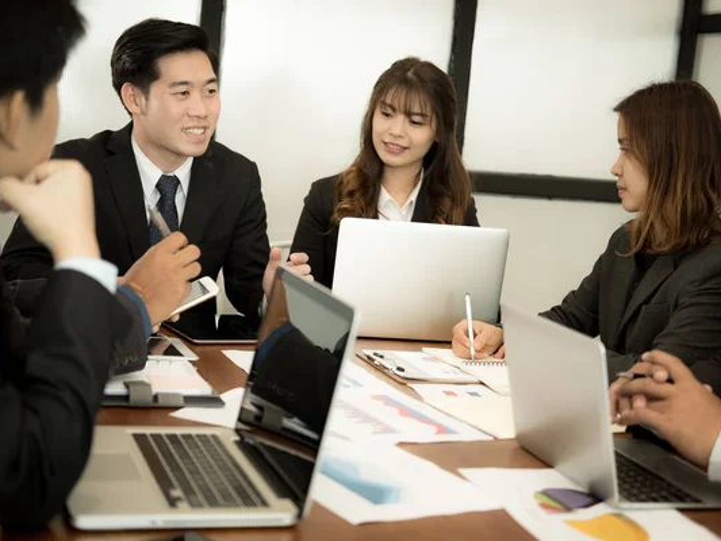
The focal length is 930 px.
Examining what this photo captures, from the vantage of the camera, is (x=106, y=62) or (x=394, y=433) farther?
(x=106, y=62)

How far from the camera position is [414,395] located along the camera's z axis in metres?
1.90

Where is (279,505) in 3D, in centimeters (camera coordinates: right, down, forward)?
(-10, 30, 118)

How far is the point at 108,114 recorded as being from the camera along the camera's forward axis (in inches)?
153

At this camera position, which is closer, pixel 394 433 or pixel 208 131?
pixel 394 433

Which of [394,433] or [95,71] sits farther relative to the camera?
[95,71]

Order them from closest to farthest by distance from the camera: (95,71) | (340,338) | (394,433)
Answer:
(340,338)
(394,433)
(95,71)

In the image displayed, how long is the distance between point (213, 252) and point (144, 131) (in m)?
0.43

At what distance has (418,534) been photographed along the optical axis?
118 centimetres

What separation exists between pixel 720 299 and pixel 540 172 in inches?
92.9

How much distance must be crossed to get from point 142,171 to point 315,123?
4.58 ft

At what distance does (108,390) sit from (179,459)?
374mm

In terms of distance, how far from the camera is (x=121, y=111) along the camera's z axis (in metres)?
3.89

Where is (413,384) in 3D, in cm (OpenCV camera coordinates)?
(11, 25, 199)

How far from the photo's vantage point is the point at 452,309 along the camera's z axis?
247 centimetres

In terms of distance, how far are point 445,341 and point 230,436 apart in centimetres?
118

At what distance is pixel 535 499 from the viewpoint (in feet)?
4.41

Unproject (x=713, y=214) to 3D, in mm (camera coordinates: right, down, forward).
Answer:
(868, -138, 2266)

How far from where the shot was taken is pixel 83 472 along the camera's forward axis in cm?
114

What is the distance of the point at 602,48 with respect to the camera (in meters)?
4.44

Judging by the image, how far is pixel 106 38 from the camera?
3.82 m

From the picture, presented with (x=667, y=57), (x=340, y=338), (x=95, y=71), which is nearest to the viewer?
(x=340, y=338)

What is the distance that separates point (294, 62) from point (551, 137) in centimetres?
130
